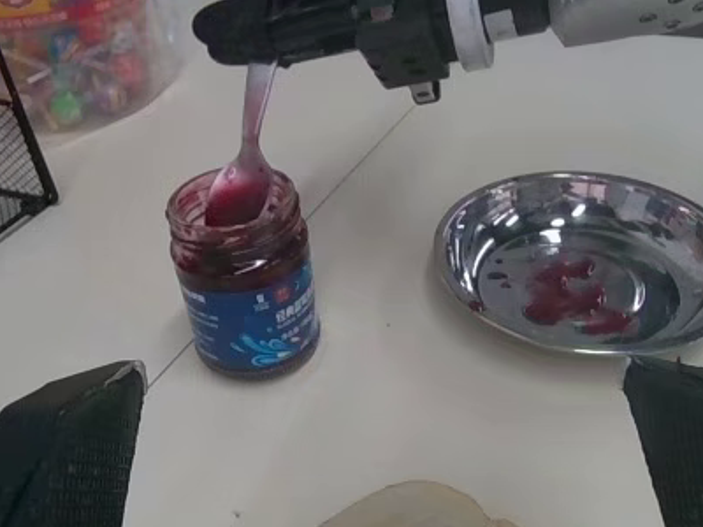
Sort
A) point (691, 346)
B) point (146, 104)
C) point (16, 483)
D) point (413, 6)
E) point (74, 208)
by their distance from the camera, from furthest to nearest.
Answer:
point (146, 104) > point (74, 208) > point (691, 346) > point (413, 6) > point (16, 483)

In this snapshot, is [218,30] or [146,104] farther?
[146,104]

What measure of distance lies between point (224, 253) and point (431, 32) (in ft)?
0.361

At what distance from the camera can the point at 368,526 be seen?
230 millimetres

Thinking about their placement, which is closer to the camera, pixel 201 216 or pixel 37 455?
pixel 37 455

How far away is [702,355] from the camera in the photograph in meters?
0.300

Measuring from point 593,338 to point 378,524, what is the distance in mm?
136

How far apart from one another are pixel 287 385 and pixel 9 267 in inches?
7.79

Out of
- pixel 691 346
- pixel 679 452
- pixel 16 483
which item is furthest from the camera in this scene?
pixel 691 346

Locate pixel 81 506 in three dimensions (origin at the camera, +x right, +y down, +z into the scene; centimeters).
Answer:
(-2.9, 2.7, 7.3)

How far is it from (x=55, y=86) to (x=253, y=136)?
0.305 m

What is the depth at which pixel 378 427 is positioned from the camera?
11.05 inches

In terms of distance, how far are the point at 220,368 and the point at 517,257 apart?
0.525 feet

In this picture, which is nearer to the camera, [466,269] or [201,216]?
[201,216]

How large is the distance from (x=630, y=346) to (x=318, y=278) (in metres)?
0.154

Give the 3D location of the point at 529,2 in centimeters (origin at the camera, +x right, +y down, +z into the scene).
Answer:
(6.0, -8.8, 24.6)

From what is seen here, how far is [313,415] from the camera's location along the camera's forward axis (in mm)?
288

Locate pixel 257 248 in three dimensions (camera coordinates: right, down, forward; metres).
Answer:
(-0.036, -0.005, 0.270)

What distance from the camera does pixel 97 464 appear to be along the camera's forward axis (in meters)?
0.078

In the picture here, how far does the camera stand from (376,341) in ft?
1.057

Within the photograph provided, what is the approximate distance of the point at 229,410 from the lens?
0.294 m

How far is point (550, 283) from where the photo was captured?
34.1 centimetres

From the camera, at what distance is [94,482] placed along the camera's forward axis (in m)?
0.077
